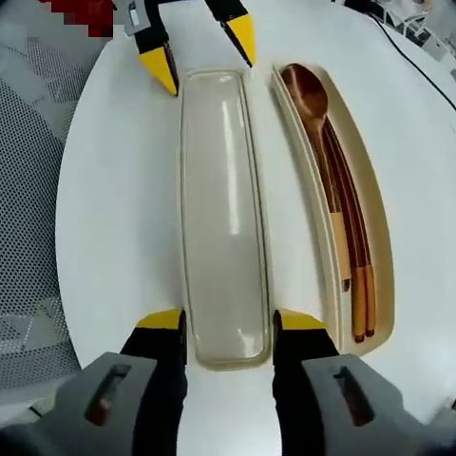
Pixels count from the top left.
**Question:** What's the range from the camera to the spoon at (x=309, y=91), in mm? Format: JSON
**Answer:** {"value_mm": 126}

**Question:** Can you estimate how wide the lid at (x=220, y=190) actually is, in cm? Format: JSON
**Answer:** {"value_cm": 5.2}

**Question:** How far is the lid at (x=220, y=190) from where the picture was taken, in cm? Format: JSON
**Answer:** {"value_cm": 13.1}

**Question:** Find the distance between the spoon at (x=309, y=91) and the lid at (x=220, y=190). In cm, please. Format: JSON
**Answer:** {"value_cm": 11.0}

